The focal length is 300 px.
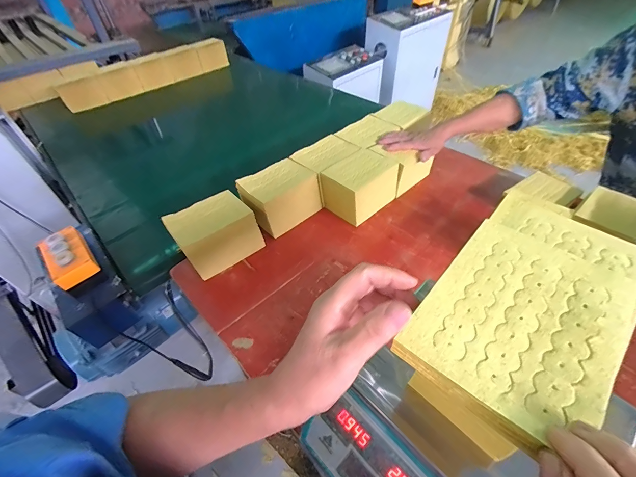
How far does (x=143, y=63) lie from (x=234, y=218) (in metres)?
1.245

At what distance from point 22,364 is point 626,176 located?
1.993 metres

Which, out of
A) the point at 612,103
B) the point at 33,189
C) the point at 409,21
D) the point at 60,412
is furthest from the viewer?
the point at 409,21

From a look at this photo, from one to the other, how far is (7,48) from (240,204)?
184.9 cm

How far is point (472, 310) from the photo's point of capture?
0.757ft

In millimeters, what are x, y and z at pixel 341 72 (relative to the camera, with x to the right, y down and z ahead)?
(152, -1065, 1933)

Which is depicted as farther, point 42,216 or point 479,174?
point 42,216

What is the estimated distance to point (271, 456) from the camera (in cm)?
116.8

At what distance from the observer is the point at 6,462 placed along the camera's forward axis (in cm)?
18.9

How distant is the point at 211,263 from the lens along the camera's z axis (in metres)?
0.642

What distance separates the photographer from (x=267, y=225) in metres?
0.710

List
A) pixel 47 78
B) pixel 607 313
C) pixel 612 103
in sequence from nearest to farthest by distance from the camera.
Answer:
pixel 607 313
pixel 612 103
pixel 47 78

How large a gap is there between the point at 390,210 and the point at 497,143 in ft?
7.102

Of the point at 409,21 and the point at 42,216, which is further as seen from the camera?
the point at 409,21

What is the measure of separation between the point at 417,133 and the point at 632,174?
58.6 centimetres

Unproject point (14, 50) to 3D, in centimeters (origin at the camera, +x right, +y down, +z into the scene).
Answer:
(-158.2, -97.7, 157.3)

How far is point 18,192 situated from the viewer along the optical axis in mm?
1038

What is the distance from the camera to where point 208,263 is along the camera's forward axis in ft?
2.088

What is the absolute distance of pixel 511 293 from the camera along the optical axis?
23.7 centimetres

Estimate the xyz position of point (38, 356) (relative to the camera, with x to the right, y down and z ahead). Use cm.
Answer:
(-100.1, 42.5, 108.4)

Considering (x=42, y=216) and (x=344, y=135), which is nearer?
(x=344, y=135)

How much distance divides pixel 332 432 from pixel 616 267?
14.54 inches

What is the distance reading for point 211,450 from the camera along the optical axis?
26.9cm
